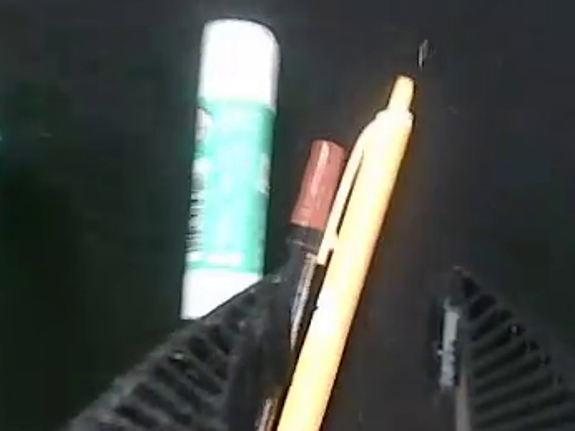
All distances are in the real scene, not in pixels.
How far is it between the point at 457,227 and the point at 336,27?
71mm

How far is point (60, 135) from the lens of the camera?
0.23 metres

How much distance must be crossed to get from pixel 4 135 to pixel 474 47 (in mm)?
141

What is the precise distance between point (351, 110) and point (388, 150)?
0.02 meters

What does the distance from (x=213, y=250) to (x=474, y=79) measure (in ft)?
0.31

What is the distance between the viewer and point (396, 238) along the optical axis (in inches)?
8.68

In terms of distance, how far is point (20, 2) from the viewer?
0.23 m

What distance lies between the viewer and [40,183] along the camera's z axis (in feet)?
0.74

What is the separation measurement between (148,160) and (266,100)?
3.9 centimetres

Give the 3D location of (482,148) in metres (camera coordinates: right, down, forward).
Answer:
(0.059, -0.020, 0.223)

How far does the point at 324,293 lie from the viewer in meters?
0.21

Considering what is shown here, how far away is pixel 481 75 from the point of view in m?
0.23

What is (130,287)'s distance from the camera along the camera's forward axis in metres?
0.22

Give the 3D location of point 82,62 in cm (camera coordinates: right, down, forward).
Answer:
(-6.0, -4.5, 22.9)

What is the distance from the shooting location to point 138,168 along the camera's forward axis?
0.22 m

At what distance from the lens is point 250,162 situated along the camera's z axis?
21.2cm

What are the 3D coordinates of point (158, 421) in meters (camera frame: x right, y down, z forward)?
(-0.017, 0.027, 0.101)

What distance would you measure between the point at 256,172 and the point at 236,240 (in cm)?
2.0
